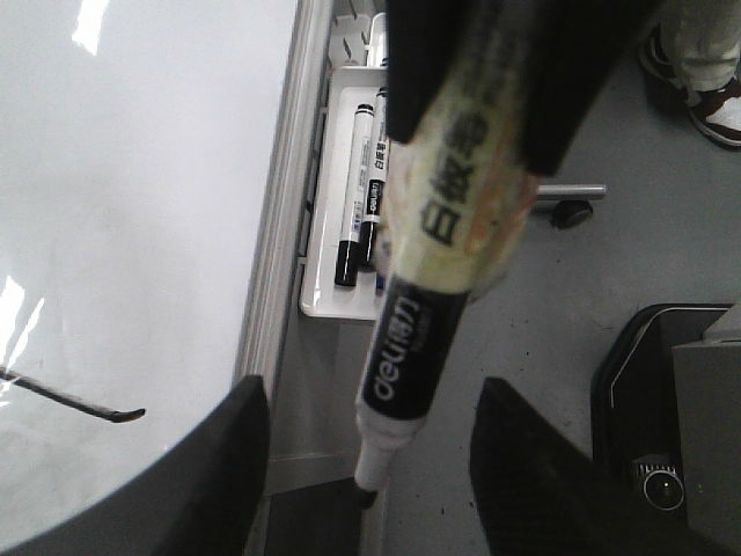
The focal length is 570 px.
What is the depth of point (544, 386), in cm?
100.5
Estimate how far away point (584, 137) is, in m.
1.139
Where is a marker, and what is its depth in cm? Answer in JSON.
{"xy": [349, 254], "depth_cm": 40.9}
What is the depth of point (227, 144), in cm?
25.0
